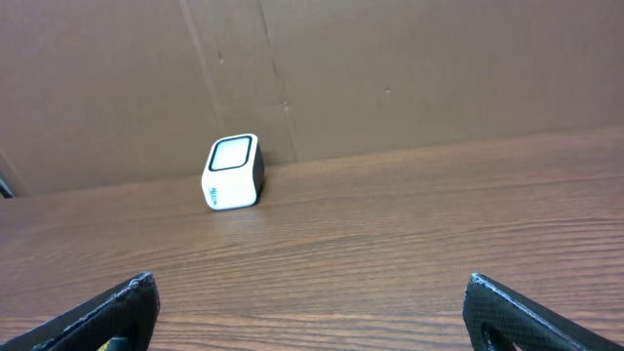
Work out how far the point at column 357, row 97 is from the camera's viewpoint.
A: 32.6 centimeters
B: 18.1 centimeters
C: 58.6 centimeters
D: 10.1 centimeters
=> C
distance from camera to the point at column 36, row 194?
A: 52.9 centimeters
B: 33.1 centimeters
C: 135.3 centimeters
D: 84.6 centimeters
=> D
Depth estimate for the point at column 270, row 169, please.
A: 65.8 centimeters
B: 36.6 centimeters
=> A
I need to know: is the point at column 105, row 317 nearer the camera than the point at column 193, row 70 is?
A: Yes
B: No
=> A
